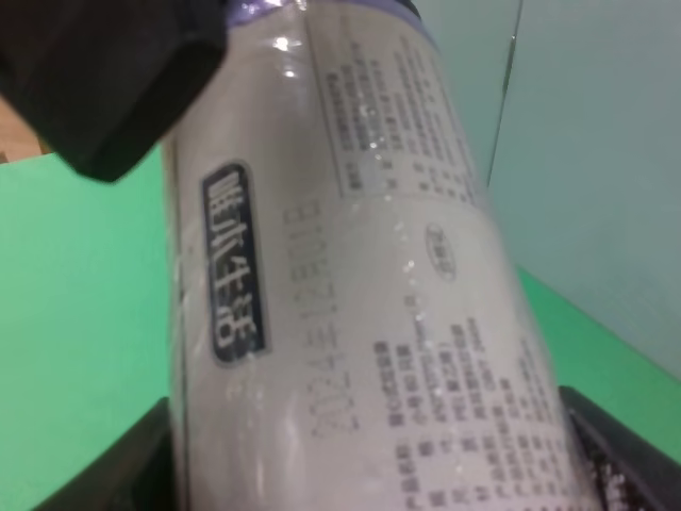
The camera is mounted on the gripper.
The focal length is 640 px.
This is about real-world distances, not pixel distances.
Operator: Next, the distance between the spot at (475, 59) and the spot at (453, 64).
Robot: 3.0 cm.
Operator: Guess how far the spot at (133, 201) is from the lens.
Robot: 69.3 cm.
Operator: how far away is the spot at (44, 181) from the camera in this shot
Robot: 72.0 cm.
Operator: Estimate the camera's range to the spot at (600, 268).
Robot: 53.6 cm.
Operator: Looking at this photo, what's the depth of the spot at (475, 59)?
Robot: 56.7 cm.
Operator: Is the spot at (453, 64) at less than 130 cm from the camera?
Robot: Yes.
